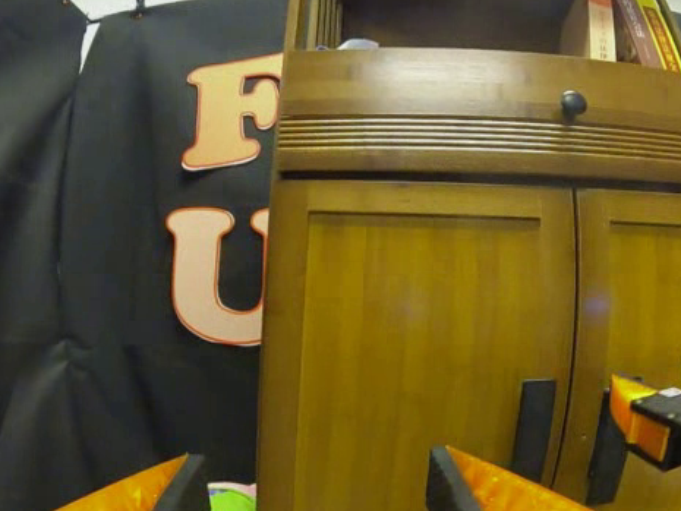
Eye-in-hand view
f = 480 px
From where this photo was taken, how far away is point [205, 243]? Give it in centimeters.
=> I'd say 96.3cm.
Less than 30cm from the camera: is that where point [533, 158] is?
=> No.
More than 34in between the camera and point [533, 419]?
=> No.
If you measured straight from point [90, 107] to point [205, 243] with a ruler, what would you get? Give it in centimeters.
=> They're about 55.7cm apart.
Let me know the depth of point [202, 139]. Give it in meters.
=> Point [202, 139] sits about 1.008m away.
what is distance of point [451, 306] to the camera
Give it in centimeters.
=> Estimated at 40.7cm.
